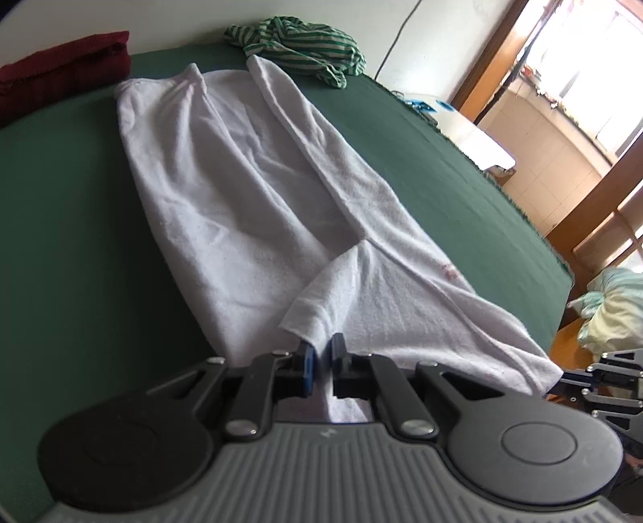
[request] Please compare the white garment at <249, 209> and the spot at pixel <536, 189> and say which is nearer to the camera.
A) the white garment at <249, 209>
B) the spot at pixel <536, 189>
[reply] A)
[request] Please compare the spot at pixel <424, 120> and the spot at pixel <235, 243> and say which is nearer to the camera.
A) the spot at pixel <235, 243>
B) the spot at pixel <424, 120>
[reply] A)
[request] Please compare the spot at pixel <190, 190> and the spot at pixel <429, 135> and say which is nearer to the camera.
A) the spot at pixel <190, 190>
B) the spot at pixel <429, 135>
[reply] A)
[request] Please compare the spot at pixel <231, 124> and the spot at pixel <217, 207> and say which is nearer to the camera.
A) the spot at pixel <231, 124>
B) the spot at pixel <217, 207>
[reply] B)
